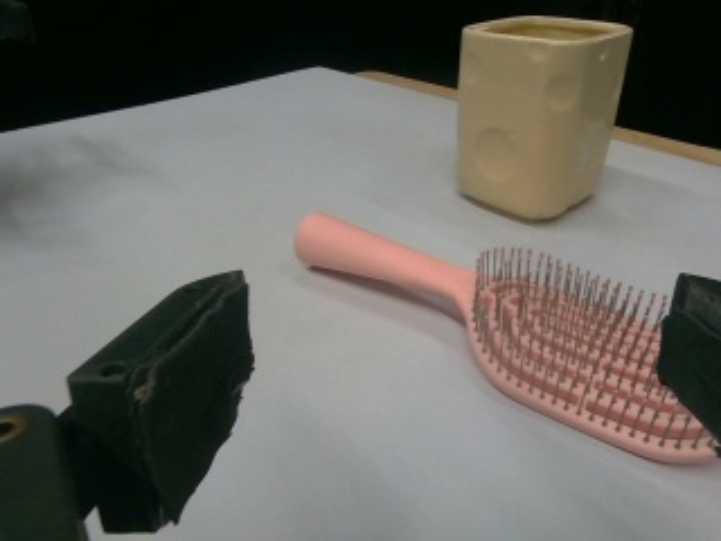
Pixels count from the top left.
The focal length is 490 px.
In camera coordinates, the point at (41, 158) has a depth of 45.5 centimeters.
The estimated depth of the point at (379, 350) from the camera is 22.4 centimeters.
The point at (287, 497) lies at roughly 16.9 centimeters from the camera.
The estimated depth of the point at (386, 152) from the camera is 42.2 centimeters.
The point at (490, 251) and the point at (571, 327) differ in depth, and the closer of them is the point at (571, 327).
